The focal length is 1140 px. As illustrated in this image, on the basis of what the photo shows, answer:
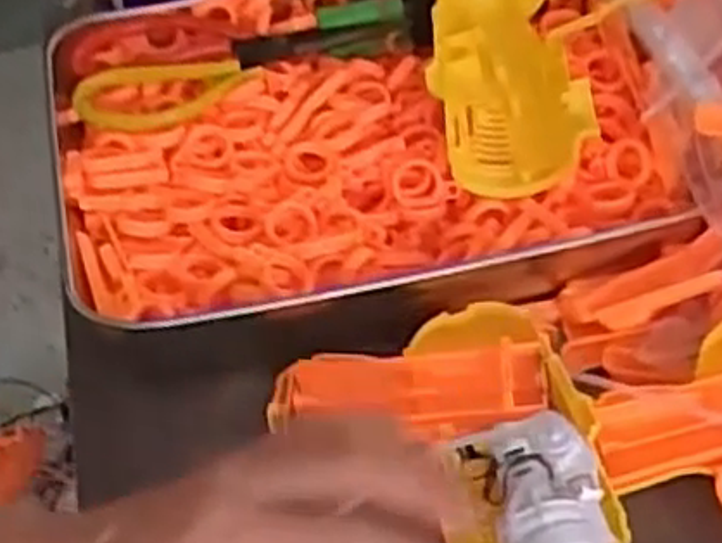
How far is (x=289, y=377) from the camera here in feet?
1.637

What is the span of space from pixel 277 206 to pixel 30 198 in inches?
48.78

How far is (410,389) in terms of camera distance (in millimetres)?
480

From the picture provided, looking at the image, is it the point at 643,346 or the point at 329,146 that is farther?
the point at 329,146

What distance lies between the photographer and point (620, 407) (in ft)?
1.526

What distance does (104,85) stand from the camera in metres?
0.583

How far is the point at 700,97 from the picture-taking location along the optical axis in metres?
0.514

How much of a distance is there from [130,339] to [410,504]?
0.186 metres

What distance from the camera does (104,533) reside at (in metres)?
0.384

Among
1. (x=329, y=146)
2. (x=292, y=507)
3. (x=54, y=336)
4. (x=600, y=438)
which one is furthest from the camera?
(x=54, y=336)

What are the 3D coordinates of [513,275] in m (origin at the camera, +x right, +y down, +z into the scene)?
(0.070, 0.002, 0.518)

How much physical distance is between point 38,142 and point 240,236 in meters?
1.224

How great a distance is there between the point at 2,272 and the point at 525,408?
1365 mm

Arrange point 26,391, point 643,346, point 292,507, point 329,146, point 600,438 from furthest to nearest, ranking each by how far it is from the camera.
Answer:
point 26,391, point 329,146, point 643,346, point 600,438, point 292,507

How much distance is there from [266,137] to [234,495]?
0.241 metres

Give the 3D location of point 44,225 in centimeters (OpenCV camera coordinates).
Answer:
(-45.0, -6.5, 165.7)

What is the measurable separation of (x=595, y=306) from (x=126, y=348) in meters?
0.212

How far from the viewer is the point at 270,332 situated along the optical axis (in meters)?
0.498

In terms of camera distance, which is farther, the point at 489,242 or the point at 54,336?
the point at 54,336

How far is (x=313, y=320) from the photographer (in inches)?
19.24

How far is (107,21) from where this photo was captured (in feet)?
2.056

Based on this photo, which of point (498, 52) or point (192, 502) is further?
point (498, 52)

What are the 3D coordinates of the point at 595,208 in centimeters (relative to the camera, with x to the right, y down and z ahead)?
(10.9, -2.9, 52.8)
